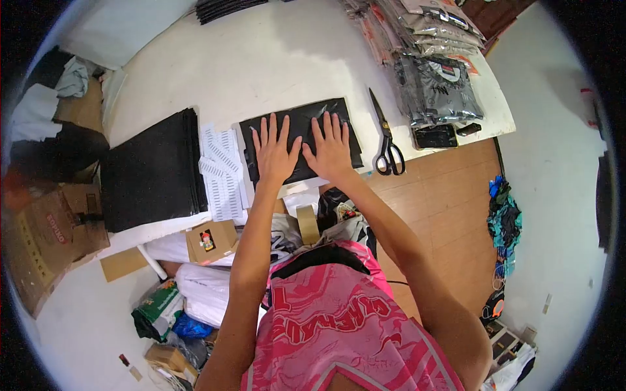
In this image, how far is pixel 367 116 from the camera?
0.477 meters

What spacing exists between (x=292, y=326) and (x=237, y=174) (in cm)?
37.4

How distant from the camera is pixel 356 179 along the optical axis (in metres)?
0.419

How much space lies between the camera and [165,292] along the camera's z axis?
1133 millimetres

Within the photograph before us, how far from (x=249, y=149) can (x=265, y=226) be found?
0.196 metres

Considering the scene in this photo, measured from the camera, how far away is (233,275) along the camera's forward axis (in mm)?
324

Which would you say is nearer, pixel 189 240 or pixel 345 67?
pixel 345 67

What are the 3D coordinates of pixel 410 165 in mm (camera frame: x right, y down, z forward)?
(800, -285, 1361)

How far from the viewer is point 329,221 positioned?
0.555m

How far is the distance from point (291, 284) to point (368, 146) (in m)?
0.376

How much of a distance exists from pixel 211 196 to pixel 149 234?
10.52 inches

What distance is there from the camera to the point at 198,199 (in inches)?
18.54

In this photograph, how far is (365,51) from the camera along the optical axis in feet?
1.492

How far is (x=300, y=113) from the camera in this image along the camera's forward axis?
46.1 cm

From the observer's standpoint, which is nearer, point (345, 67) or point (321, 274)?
point (321, 274)

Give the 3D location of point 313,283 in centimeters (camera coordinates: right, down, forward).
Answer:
(1.5, 16.6, 38.4)

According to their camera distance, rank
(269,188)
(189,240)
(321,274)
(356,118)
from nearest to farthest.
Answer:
1. (321,274)
2. (269,188)
3. (356,118)
4. (189,240)

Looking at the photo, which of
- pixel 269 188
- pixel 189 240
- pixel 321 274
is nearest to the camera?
pixel 321 274

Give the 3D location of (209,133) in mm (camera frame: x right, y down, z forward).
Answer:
(-263, -189, 481)

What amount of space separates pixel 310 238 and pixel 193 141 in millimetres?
416

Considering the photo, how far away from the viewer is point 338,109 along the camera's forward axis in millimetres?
457

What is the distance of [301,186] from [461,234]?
152.9 cm

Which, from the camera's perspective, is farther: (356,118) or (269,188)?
(356,118)
